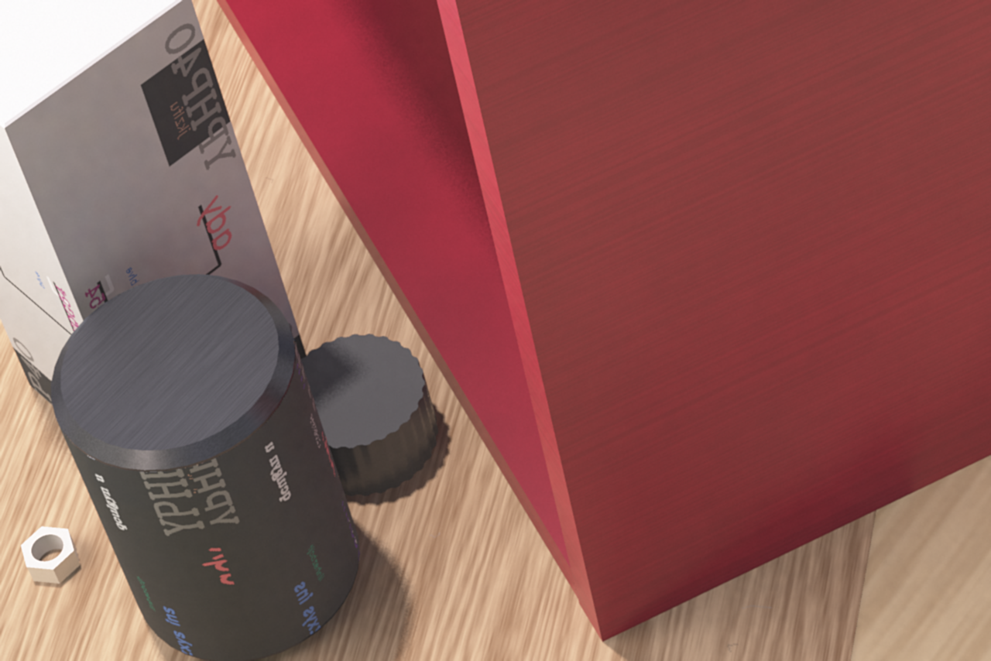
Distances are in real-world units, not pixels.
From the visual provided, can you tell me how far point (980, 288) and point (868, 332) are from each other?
0.124 feet

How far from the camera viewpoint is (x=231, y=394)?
0.867 meters

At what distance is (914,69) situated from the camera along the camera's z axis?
0.802 meters

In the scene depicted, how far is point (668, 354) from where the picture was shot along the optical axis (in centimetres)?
84.0

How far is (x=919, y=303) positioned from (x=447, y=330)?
18.4 centimetres

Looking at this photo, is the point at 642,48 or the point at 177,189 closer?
the point at 642,48

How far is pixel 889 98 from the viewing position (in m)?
0.806

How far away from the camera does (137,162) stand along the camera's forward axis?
896 millimetres

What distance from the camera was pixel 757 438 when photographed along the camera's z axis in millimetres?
886

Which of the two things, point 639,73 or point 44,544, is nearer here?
point 639,73

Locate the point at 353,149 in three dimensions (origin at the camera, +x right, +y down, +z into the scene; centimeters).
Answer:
(-5.0, -6.4, 105.2)

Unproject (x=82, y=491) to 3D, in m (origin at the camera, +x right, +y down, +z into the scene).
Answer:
(-0.138, 0.054, 0.994)

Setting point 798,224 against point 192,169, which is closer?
point 798,224

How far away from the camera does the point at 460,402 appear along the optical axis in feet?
3.252

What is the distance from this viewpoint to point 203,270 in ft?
3.094

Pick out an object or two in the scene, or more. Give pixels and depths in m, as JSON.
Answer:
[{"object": "can", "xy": [208, 466], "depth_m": 0.860}]

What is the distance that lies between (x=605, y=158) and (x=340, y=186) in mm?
281

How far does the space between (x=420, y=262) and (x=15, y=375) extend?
0.483ft
